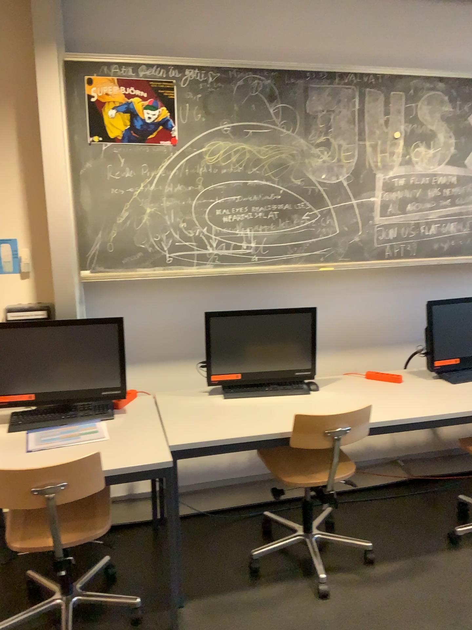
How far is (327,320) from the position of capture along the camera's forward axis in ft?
10.4

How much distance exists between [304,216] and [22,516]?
1930 millimetres

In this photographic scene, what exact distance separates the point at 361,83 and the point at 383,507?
7.53ft

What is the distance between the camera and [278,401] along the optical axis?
8.14ft

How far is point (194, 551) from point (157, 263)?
4.70 ft

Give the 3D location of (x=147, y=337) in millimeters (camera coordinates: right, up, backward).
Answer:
(-490, -163, -2932)

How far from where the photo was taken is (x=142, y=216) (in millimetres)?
2588

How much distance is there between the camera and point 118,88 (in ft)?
8.11

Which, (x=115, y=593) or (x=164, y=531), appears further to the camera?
(x=115, y=593)

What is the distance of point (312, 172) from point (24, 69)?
60.5 inches

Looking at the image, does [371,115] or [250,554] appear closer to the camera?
[250,554]

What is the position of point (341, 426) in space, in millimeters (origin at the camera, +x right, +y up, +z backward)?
(450, -495, -2203)

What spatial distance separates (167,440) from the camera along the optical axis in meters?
2.13

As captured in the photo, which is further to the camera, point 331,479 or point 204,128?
point 204,128

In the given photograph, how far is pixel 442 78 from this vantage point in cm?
287

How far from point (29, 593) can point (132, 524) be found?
65 cm

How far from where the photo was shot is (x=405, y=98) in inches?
111

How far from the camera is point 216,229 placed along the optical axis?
2.68m

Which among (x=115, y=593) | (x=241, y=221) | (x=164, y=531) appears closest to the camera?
(x=164, y=531)

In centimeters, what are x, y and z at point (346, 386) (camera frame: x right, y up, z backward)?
(59, -41, -276)

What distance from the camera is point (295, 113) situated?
8.83 ft

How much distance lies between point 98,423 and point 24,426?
0.32m

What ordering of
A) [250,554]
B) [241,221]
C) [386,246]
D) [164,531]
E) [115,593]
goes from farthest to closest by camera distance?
[386,246]
[241,221]
[250,554]
[115,593]
[164,531]
